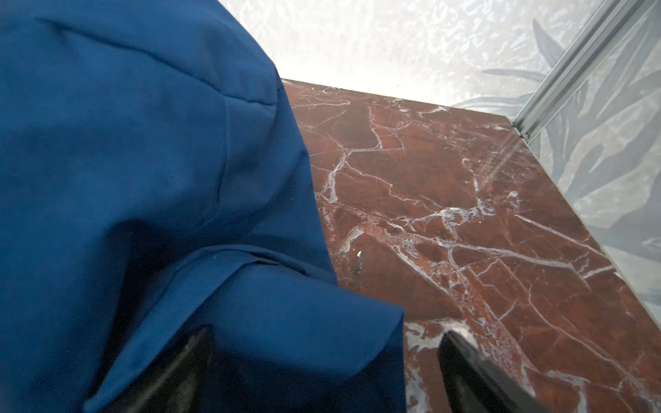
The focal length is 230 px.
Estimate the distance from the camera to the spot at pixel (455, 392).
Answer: 7.3 centimeters
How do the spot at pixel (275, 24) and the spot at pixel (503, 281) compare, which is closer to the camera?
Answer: the spot at pixel (503, 281)
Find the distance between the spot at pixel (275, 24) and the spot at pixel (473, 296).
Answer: 41.7 centimeters
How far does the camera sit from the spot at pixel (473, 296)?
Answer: 18.6 centimeters
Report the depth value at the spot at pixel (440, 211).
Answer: 23.7 centimeters
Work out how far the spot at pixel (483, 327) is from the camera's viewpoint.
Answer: 17.3 centimeters
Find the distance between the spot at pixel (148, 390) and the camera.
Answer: 6.1 centimeters
